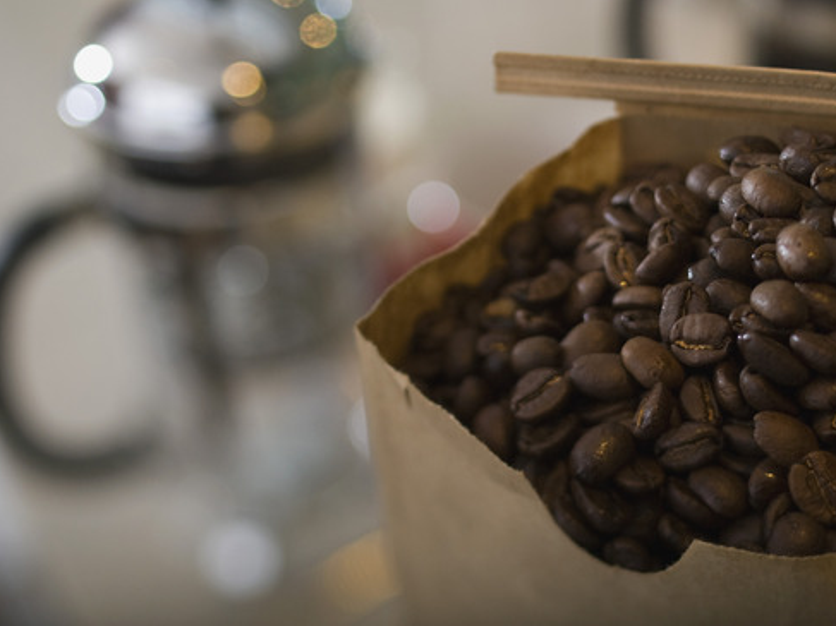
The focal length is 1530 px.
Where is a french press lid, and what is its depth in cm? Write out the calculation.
Location: (220, 76)
Opposite edges: (59, 103), (361, 59)
Size in the image = sqrt((361 - 59)^2 + (103 - 59)^2) = 305 px
True size ≈ 9.1 cm
Distance from the camera = focal length * true size / size in the image = 1530 * 9.1 / 305 = 45.6 cm
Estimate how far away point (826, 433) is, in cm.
29.2
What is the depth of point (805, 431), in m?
0.29
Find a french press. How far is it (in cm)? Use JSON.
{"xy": [212, 204], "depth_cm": 49.0}
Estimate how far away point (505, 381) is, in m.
0.31
